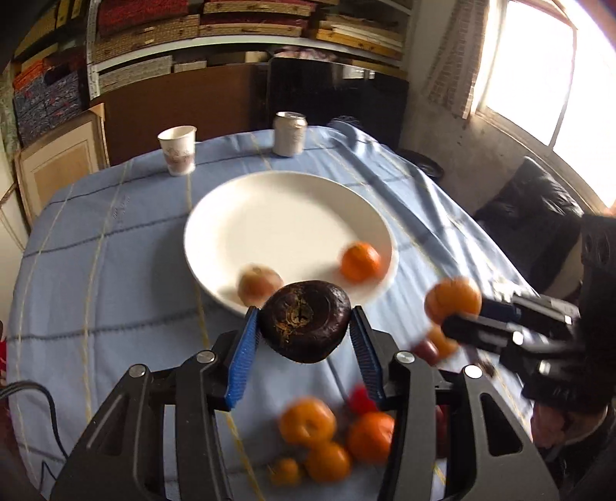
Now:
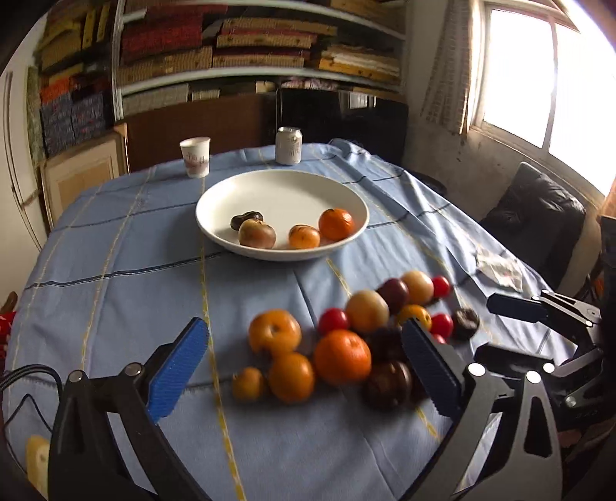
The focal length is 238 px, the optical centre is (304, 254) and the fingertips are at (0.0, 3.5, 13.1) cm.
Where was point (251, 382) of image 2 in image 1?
[290, 474]
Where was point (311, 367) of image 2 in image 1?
[347, 453]
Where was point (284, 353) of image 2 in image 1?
[320, 444]
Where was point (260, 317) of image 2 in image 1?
[291, 411]
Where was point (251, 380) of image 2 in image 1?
[291, 473]
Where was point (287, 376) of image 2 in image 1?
[325, 465]
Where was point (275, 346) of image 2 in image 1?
[312, 442]
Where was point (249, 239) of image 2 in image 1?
[252, 294]
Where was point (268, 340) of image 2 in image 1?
[304, 438]
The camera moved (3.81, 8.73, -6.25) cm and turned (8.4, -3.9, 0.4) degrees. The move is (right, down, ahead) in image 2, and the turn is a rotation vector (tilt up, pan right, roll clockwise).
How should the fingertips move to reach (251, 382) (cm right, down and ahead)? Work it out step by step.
Match in image 1: (290, 474)
Lens distortion: too large to triangulate
Depth ≈ 15.7 cm
Right of the camera ≈ -4.0 cm
Down from the camera ≈ 9.6 cm
From the fingertips = (right, down, depth) - fingertips = (-4.0, 9.6, 15.7) - (0.0, 3.5, 13.1) = (-4.0, 6.1, 2.6) cm
Between the fingers? no
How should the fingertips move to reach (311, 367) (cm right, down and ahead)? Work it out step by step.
Match in image 1: (347, 453)
Lens distortion: too large to triangulate
Depth ≈ 16.6 cm
Right of the camera ≈ 0.5 cm
Down from the camera ≈ 8.6 cm
From the fingertips = (right, down, depth) - fingertips = (0.5, 8.6, 16.6) - (0.0, 3.5, 13.1) = (0.5, 5.1, 3.5) cm
Between the fingers? no
